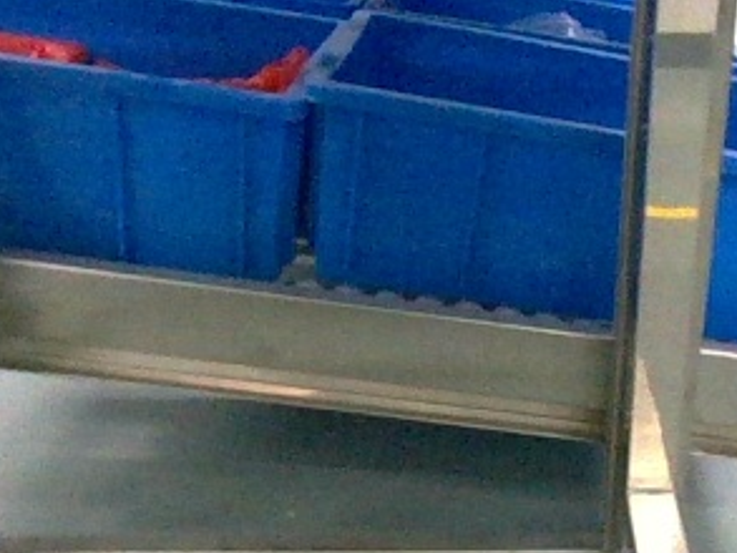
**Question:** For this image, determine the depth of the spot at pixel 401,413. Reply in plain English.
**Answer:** The spot at pixel 401,413 appears at a camera distance of 88.3 cm.

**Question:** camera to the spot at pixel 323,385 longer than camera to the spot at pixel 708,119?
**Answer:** Yes.

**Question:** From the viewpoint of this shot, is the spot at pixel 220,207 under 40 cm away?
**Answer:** No.

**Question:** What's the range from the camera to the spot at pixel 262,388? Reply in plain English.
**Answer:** The distance between the lens and the spot at pixel 262,388 is 88.7 cm.

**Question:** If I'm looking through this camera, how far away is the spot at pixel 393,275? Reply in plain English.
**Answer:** In camera coordinates, the spot at pixel 393,275 has a depth of 89.0 cm.

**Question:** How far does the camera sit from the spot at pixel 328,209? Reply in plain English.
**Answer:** The camera is separated from the spot at pixel 328,209 by 86.9 cm.

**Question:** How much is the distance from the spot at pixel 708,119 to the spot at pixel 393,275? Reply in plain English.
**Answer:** The estimated distance from the spot at pixel 393,275 to the spot at pixel 708,119 is 33.5 cm.

